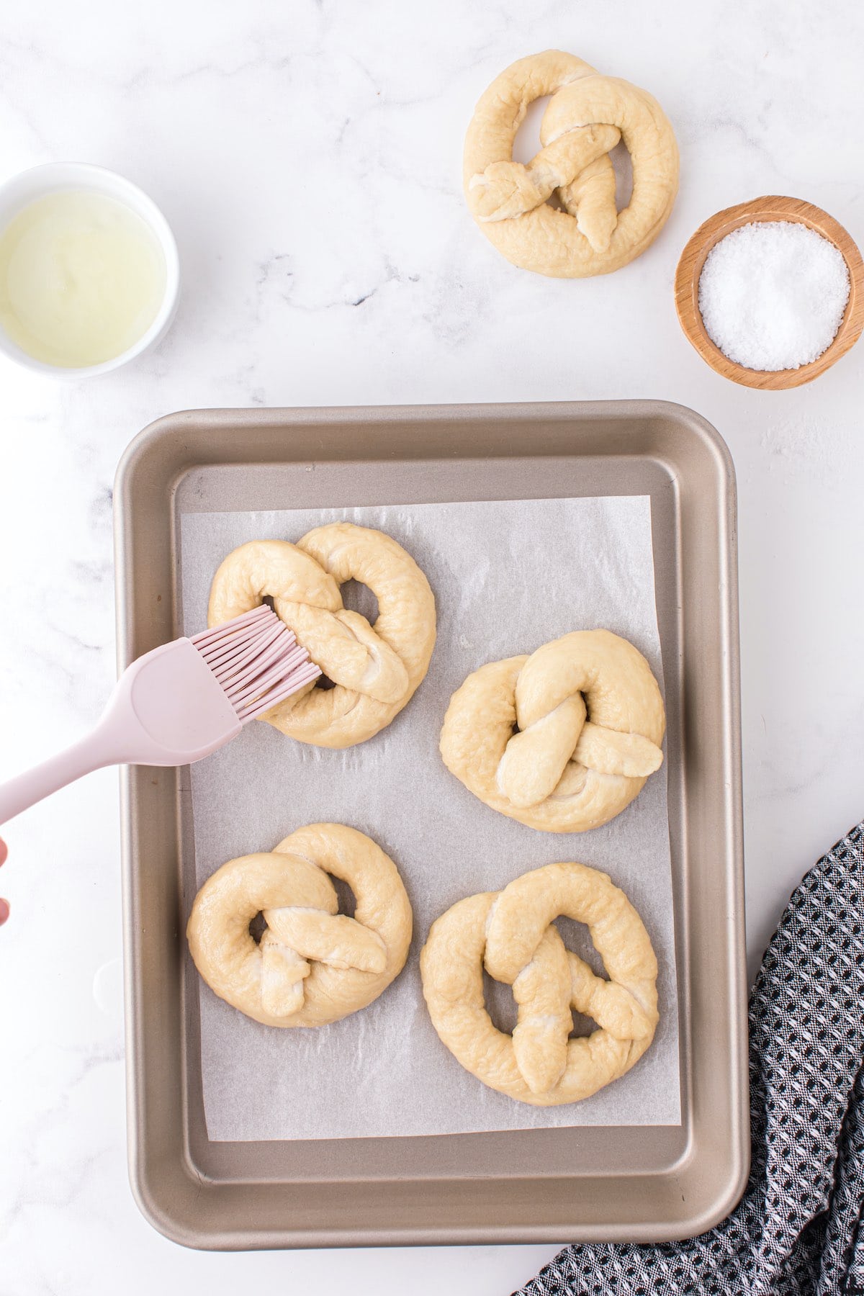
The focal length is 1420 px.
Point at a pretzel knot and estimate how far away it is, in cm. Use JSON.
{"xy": [544, 985], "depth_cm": 57.9}
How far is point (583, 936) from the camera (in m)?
0.60
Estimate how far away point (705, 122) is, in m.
0.63
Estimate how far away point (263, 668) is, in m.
0.57
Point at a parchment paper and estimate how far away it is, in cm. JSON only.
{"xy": [430, 823], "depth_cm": 60.0}
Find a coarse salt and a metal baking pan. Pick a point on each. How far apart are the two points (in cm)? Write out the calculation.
Coarse salt: pixel (773, 294), depth ≈ 59.4 cm
Metal baking pan: pixel (698, 835), depth ≈ 59.6 cm
Offset in the image plane ≈ 22.8 cm
Depth offset = 59.6 − 59.4 = 0.2 cm
Total distance = √(offset in the image plane² + depth offset²) = √(22.8² + 0.2²) = 22.8 cm
